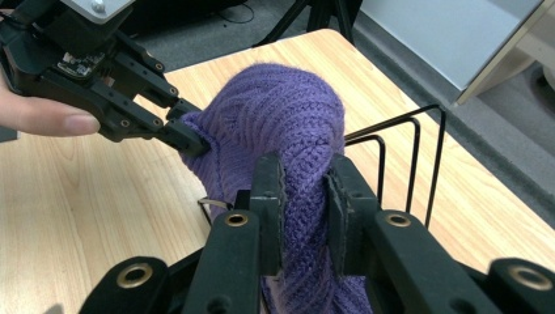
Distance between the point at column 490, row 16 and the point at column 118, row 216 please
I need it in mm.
1365 mm
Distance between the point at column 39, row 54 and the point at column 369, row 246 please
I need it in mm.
193 mm
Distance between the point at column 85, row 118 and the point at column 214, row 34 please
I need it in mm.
1458 mm
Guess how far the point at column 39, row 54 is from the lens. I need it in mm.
156 mm
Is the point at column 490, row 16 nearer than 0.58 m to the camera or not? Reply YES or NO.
NO
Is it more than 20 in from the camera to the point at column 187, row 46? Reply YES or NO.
YES
